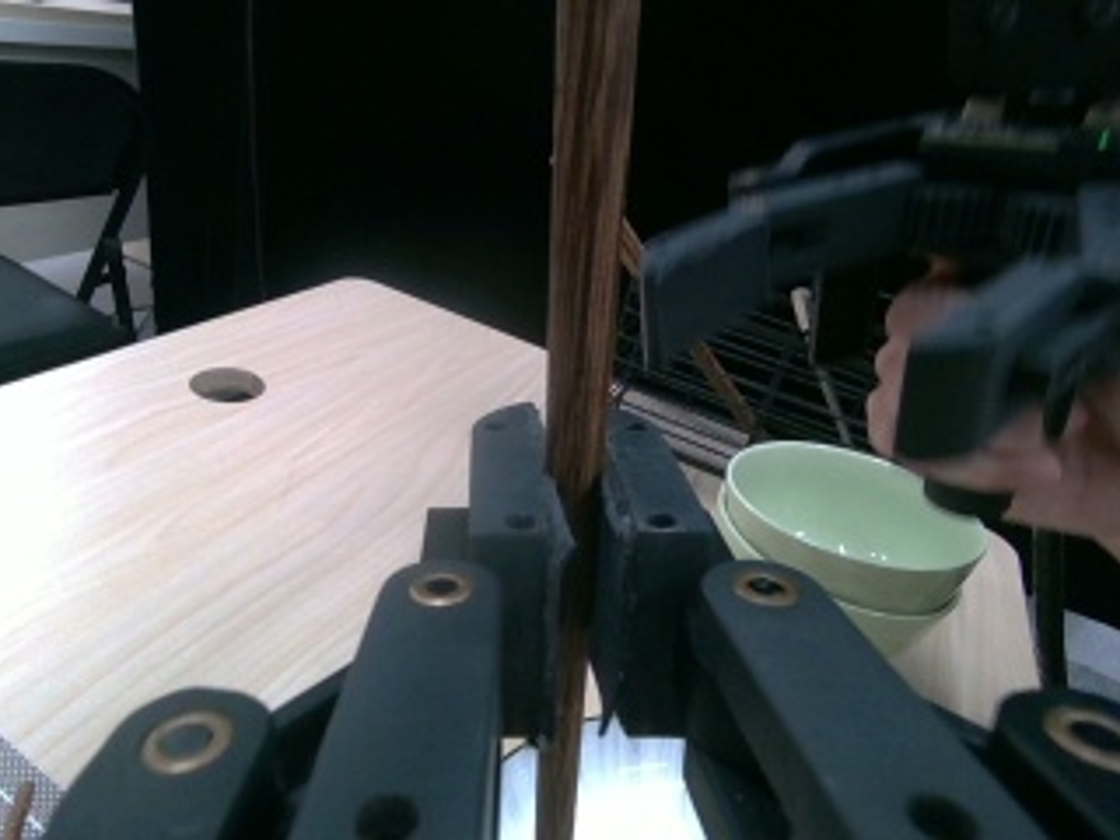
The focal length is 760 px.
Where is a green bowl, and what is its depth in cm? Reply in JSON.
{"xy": [827, 509], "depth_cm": 42.0}
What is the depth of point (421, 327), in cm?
66.8
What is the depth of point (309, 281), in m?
1.594
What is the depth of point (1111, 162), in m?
0.160
